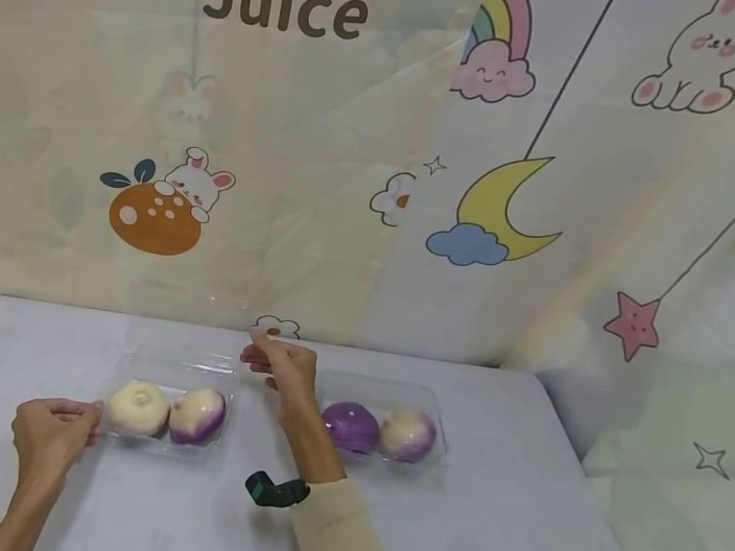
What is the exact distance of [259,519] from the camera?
0.579 m

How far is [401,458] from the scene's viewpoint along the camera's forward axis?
0.674 metres

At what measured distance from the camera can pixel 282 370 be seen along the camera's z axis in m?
0.591

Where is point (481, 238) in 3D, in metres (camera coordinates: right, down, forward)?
(0.148, -0.057, 0.709)

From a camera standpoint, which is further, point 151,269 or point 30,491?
point 151,269

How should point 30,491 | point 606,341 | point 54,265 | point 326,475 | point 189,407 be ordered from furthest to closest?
point 606,341
point 54,265
point 189,407
point 326,475
point 30,491

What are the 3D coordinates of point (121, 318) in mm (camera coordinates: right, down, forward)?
(-387, 80, 722)

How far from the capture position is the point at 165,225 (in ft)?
2.094

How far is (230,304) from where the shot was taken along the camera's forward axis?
2.476 feet

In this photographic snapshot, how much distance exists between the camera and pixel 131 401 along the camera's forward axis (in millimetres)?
581

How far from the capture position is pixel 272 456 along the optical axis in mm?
652

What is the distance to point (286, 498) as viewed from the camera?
52.5cm

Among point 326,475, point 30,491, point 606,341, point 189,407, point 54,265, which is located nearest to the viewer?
point 30,491

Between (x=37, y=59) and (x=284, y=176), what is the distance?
1.055ft

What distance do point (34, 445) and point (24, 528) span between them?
8.4cm

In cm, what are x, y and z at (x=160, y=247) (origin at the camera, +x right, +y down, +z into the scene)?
(-29.7, -4.3, 66.1)

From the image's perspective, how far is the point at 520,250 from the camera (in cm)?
73.6

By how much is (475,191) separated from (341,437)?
0.383 metres

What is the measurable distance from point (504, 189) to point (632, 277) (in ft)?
0.815

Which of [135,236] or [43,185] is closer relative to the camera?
[43,185]

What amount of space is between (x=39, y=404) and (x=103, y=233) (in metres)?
0.267

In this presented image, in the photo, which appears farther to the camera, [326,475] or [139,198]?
[139,198]

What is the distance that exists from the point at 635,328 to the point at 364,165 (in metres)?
0.449
